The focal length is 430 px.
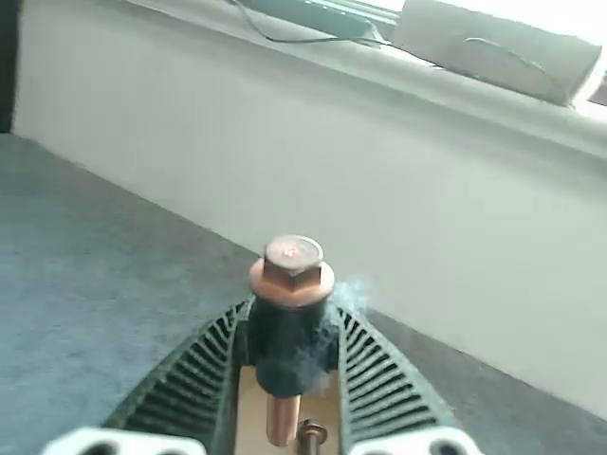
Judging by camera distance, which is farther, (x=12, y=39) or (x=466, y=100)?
(x=12, y=39)

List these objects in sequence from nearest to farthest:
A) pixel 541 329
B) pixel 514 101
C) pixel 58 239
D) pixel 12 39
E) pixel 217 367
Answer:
pixel 217 367
pixel 514 101
pixel 541 329
pixel 58 239
pixel 12 39

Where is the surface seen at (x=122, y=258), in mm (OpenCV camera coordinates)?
(-207, 33, 463)

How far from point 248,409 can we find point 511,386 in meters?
0.282

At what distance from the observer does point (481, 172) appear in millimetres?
415

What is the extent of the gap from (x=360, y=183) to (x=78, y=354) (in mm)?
305

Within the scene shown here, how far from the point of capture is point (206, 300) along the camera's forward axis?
0.433 meters

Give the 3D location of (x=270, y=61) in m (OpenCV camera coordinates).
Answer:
(-0.049, -0.185, 0.476)

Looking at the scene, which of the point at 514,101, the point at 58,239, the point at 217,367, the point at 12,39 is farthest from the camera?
the point at 12,39

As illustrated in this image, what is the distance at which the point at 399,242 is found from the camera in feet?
1.515

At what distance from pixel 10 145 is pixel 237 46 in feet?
1.444

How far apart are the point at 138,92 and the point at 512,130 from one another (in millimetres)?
451

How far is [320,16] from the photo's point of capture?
1.420 ft

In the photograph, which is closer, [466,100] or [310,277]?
[310,277]

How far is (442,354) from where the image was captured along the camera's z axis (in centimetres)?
45.7

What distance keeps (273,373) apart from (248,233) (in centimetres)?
42.9

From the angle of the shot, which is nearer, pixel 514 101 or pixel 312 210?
pixel 514 101

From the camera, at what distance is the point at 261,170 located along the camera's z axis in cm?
51.1

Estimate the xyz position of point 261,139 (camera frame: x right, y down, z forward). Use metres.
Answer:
(-0.063, -0.104, 0.502)

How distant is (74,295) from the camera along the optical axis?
0.383 metres

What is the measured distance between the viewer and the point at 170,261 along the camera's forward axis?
1.596 feet

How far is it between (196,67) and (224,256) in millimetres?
231

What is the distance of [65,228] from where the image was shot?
48.9 cm
